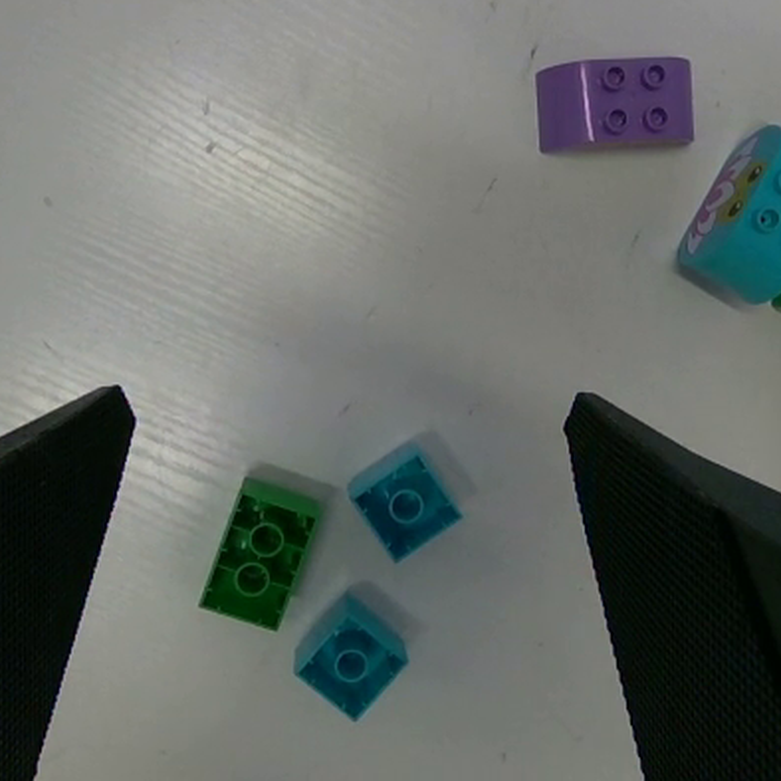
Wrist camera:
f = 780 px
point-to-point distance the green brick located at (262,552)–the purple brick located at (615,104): 21.4 centimetres
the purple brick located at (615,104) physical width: 3.2 centimetres
